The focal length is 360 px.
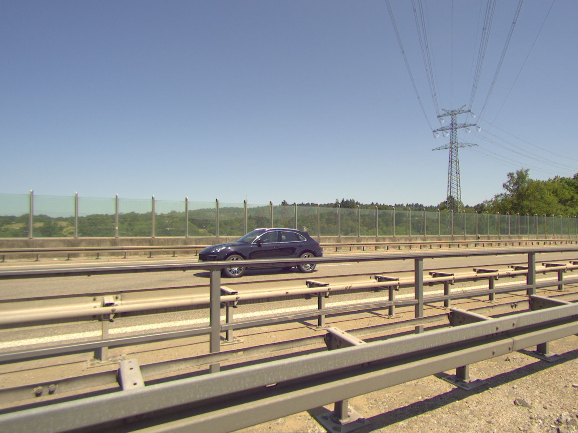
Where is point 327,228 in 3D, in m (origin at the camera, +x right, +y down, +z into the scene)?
(1.54, 0.47, 14.17)

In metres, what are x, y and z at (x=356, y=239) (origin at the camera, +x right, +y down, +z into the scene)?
(5.34, 1.78, 27.87)

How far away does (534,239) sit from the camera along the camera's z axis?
42645mm

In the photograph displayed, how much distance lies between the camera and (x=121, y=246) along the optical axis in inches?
797

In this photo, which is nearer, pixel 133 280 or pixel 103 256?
pixel 133 280

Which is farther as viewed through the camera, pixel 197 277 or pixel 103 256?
pixel 103 256

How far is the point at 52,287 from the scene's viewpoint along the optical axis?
9736 millimetres

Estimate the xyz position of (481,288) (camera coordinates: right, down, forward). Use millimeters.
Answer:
(4440, 1603, 7991)

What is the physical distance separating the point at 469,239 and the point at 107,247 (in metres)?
31.7

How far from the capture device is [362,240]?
28.3 meters

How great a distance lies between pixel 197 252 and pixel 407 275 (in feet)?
59.3

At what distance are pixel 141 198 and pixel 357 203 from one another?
54.9 ft

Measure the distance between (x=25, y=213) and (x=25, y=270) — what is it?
6.69 m

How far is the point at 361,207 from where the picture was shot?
97.8 ft

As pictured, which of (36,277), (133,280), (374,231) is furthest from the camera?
(374,231)

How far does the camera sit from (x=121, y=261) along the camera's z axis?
18.6m

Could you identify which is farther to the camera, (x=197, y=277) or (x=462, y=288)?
(x=197, y=277)

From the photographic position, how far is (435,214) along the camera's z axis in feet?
114

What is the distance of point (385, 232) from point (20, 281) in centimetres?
2605

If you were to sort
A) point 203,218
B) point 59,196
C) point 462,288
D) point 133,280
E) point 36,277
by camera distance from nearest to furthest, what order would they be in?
point 462,288, point 133,280, point 36,277, point 59,196, point 203,218

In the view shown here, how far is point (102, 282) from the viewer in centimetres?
1055

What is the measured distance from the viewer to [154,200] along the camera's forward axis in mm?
22286

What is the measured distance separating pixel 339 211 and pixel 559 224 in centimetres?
3715
